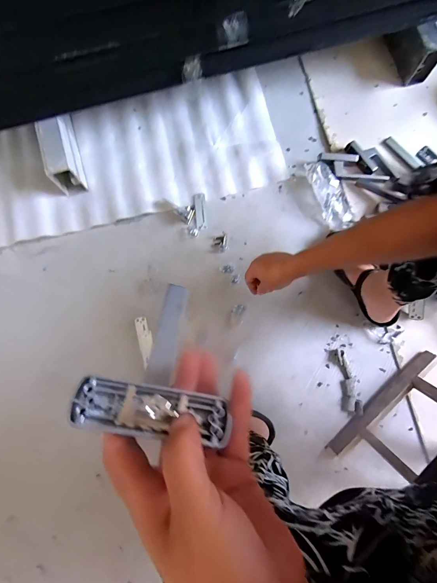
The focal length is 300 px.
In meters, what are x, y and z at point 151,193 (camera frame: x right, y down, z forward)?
(-0.171, -0.251, 0.778)

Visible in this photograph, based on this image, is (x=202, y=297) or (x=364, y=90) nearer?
(x=202, y=297)

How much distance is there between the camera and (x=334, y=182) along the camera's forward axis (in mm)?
768

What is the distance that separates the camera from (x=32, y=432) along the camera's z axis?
714mm

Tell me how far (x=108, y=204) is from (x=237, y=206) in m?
0.336

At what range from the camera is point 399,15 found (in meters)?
0.730

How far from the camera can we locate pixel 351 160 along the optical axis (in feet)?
2.530

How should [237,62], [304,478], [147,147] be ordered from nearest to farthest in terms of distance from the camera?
[304,478] < [237,62] < [147,147]

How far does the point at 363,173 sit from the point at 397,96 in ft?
0.882

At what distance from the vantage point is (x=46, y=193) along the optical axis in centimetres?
78.0

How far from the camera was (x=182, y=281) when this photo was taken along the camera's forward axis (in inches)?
29.34

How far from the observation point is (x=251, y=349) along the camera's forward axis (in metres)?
0.722

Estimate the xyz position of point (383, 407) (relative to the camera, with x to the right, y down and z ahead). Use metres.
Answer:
(0.364, 0.255, 0.645)

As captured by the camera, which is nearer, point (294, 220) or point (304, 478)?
point (304, 478)

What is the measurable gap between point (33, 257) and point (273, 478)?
741 millimetres

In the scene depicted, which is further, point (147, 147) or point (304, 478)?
point (147, 147)

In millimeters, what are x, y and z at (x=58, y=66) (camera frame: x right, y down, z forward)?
(-319, -450, 615)

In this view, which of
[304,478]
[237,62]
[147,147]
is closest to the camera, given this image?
[304,478]

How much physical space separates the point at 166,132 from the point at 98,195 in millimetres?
250

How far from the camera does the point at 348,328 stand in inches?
28.29

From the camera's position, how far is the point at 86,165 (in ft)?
2.696

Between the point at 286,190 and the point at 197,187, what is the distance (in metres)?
0.235

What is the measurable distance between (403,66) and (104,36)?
77.0cm
